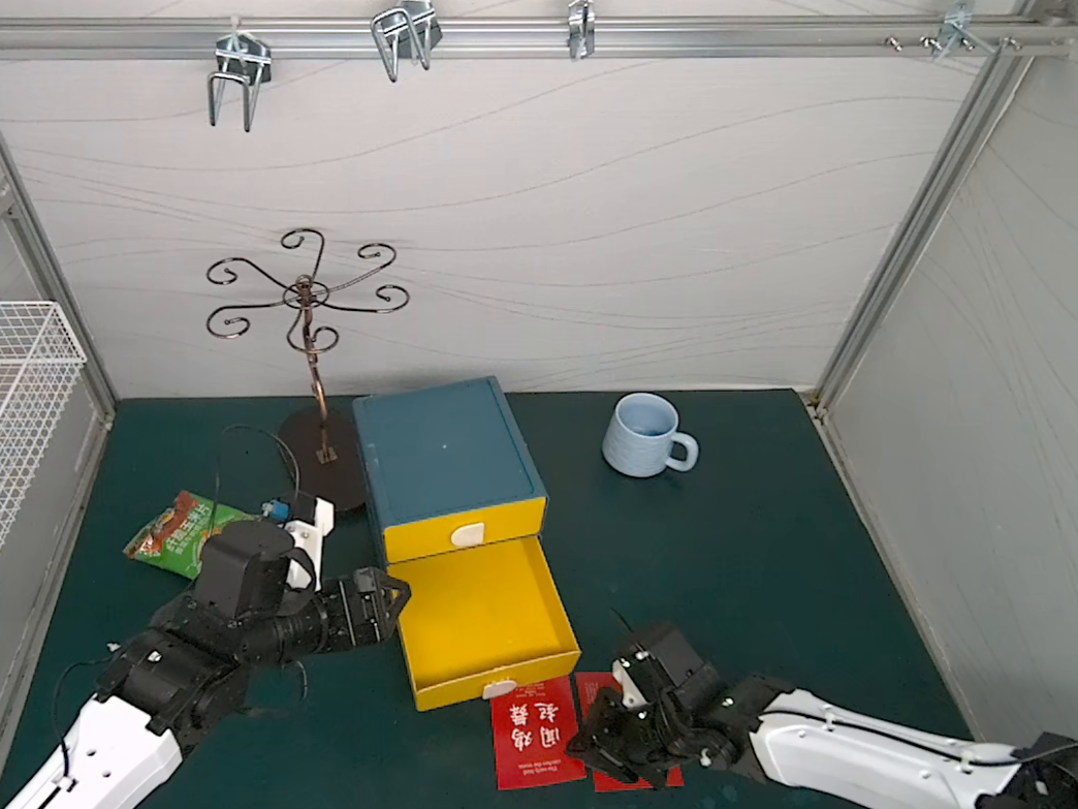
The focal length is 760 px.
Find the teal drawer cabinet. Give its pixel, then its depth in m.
(452, 449), 0.879 m
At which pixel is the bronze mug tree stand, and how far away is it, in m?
(311, 441), 1.081 m
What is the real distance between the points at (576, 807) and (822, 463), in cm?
67.4
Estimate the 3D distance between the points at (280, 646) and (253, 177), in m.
0.643
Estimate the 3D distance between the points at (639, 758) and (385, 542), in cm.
34.0
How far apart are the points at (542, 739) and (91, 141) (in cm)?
89.9
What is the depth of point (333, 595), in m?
0.660
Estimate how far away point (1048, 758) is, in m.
0.462
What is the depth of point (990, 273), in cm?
91.5
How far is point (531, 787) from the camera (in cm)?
84.4
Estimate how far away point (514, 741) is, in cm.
87.6
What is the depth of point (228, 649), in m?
0.564
